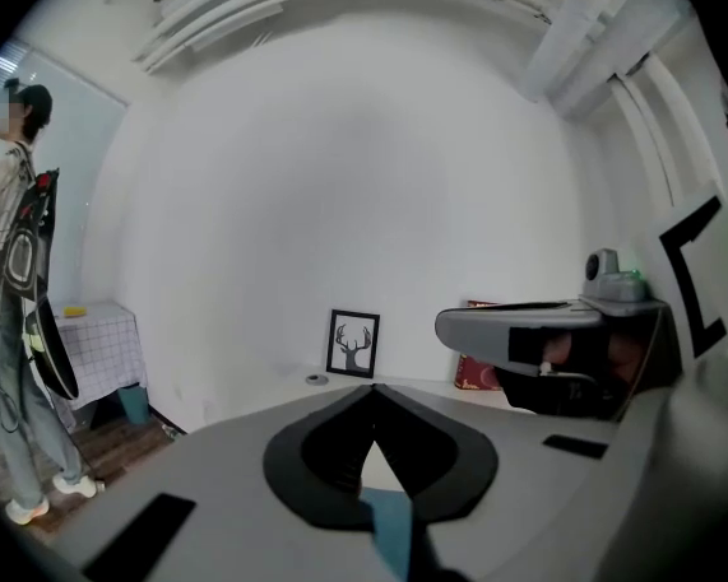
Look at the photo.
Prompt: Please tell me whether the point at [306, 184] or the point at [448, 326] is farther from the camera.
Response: the point at [306, 184]

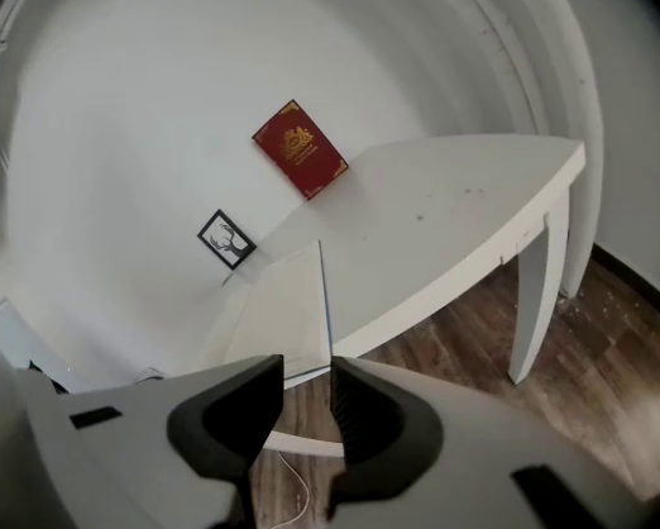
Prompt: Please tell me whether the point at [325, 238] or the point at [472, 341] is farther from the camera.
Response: the point at [472, 341]

